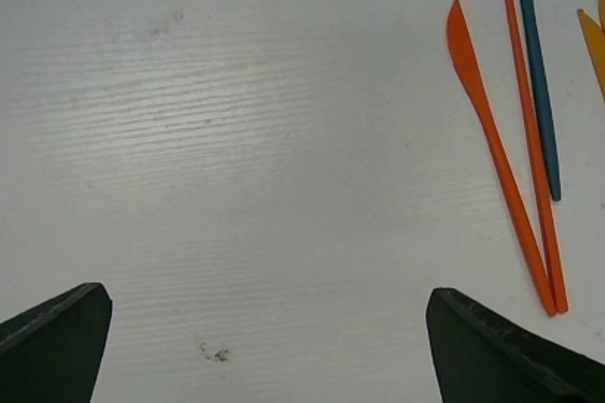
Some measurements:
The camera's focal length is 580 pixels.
Q1. Which way sideways should the orange knife at (493, 150) move so that it sits halfway across the photo horizontally?
A1. left

Q2. In the image, is the teal knife at (530, 33) up or down from the orange knife at (493, 150)?
A2. up

Q3. From the camera's view, does the gripper sit left or right of the teal knife at (530, 33)?
A3. left

Q4. Say the robot moves its gripper 40 centimeters forward in the direction it's pointing. Would the fingertips end up short of where they'd be level with the teal knife at (530, 33)? Return a boolean.
A4. false

Q5. Is 28 centimeters forward too far, in the sense that the gripper's fingertips would go past the orange knife at (493, 150)? Return a boolean.
A5. true

